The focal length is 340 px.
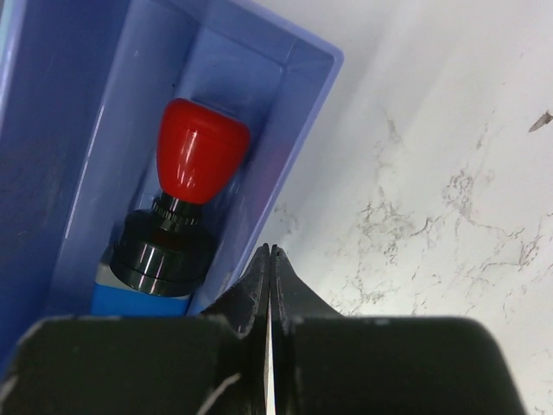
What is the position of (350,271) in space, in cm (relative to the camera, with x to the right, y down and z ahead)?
(4.3, 3.6, 19.3)

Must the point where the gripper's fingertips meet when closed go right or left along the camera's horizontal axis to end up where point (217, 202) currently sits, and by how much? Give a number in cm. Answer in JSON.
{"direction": "left", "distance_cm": 2.7}

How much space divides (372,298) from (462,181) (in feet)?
0.27

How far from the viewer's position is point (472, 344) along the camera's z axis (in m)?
0.03

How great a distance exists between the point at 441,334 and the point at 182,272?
126 millimetres

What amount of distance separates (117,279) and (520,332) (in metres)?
0.25

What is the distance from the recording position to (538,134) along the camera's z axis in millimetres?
176

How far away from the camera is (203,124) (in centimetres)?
12.4

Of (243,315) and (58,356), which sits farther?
(243,315)

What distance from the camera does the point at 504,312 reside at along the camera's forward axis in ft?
0.71

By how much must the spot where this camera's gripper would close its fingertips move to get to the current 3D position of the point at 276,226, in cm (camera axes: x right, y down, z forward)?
(0.2, -1.1, 3.0)

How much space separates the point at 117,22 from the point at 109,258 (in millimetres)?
99

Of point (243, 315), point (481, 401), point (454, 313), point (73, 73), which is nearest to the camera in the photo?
point (481, 401)

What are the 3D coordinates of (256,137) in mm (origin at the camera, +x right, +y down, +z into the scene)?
(-9, -34, 161)

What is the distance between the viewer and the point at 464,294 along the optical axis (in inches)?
8.16

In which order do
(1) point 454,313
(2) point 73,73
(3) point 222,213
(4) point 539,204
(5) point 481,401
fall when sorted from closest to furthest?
(5) point 481,401 → (2) point 73,73 → (3) point 222,213 → (4) point 539,204 → (1) point 454,313

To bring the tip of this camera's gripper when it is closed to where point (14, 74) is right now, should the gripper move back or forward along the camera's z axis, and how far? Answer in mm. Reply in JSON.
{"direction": "back", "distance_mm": 47}

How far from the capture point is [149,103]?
0.497ft

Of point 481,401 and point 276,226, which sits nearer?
point 481,401

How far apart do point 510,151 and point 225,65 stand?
0.506 ft

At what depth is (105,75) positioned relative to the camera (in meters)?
0.14

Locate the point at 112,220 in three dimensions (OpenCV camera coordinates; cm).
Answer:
(-8.1, 0.6, 16.7)

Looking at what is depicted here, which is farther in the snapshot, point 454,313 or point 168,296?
point 454,313

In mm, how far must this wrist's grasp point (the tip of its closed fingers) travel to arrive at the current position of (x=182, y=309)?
52

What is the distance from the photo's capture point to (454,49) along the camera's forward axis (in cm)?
15.8

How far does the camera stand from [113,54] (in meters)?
0.14

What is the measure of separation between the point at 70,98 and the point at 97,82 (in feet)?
0.05
